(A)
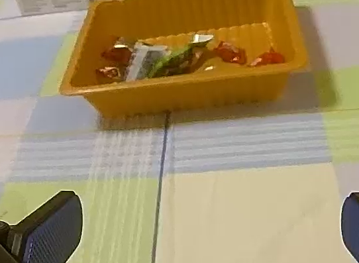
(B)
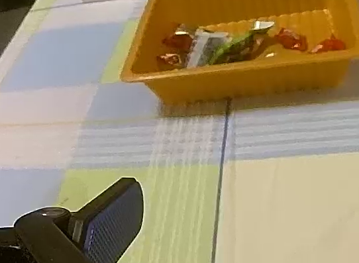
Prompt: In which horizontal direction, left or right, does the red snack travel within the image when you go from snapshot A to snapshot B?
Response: Right.

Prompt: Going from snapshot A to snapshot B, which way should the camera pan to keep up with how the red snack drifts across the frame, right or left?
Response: Right.

